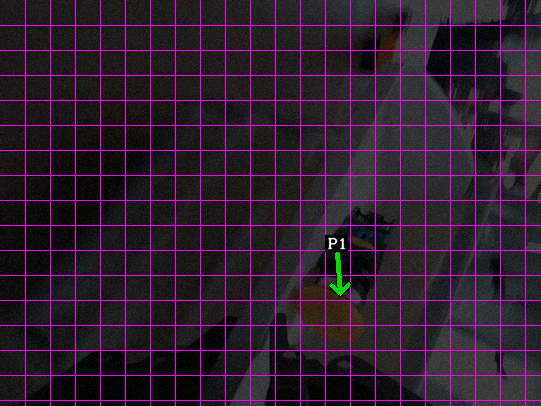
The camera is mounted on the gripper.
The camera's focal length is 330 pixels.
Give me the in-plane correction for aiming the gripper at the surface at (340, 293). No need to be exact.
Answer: right by 5 centimeters, up by 2 centimeters
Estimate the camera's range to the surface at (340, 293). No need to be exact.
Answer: 17 centimeters
